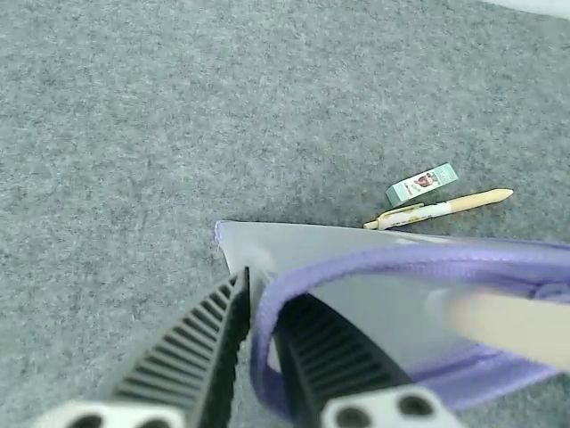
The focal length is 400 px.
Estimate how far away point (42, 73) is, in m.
0.32
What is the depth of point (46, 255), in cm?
27.5
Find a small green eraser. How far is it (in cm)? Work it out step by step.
Location: (420, 185)
Edges: (388, 198), (454, 169)
Span in the image = sqrt((454 - 388)**2 + (198 - 169)**2) = 72 px
Real span ~ 6.0 cm
Depth = focal length * real span / span in the image = 400 * 6.0 / 72 = 33.3 cm
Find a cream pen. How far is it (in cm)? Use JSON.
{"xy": [441, 208], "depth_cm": 32.9}
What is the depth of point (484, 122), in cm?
37.7
